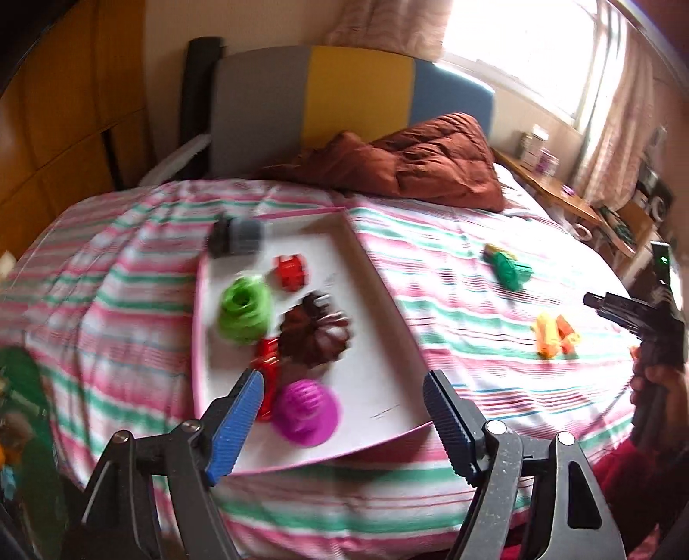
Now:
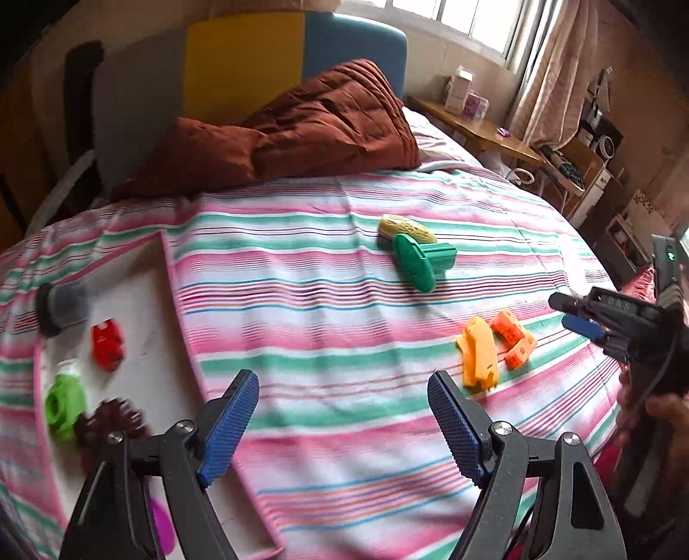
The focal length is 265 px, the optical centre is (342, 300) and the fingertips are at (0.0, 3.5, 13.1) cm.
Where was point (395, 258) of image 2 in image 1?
[494, 268]
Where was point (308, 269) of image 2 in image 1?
[442, 262]
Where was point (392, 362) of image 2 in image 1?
[496, 326]
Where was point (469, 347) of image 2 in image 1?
[540, 330]
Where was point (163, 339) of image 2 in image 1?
[346, 279]
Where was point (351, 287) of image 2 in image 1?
[469, 278]
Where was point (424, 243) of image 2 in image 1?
[513, 260]
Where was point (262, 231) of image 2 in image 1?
[408, 231]
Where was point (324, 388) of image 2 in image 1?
[459, 330]
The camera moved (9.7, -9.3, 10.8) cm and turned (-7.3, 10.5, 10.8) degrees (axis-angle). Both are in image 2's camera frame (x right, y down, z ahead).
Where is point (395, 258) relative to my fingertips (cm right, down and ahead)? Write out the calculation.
Same point in image 1: (494, 268)
Lens distortion: too large to triangulate
Depth by eye ≈ 29.9 cm
Right of the camera ≈ 6.2 cm
Down from the camera ≈ -4.9 cm
From the fingertips = (right, down, depth) - fingertips = (6.2, -4.9, 29.9) - (0.0, 3.5, 13.1) = (6.2, -8.4, 16.8) cm
If I closed now, would that point be between the fingertips? no
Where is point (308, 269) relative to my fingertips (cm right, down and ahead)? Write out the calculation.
Same point in image 1: (442, 262)
Lens distortion: too large to triangulate
Depth by eye ≈ 26.4 cm
Right of the camera = (x - centre x) · depth / focal length = (308 - 342) · 26.4 / 265 = -3.4 cm
Down from the camera = (y - centre y) · depth / focal length = (269 - 300) · 26.4 / 265 = -3.1 cm
From the fingertips = (right, down, depth) - fingertips = (-3.4, -3.1, 26.4) - (0.0, 3.5, 13.1) = (-3.4, -6.6, 13.3) cm
If I closed now, would that point be between the fingertips? no
